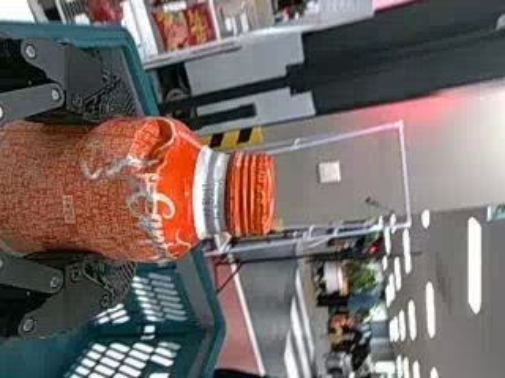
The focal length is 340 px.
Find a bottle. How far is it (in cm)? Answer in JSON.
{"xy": [115, 189], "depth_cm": 12.4}
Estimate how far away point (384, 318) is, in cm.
593.9
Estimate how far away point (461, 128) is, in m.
1.905
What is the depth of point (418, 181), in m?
2.057
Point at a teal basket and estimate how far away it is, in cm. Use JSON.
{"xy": [155, 337], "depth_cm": 53.6}
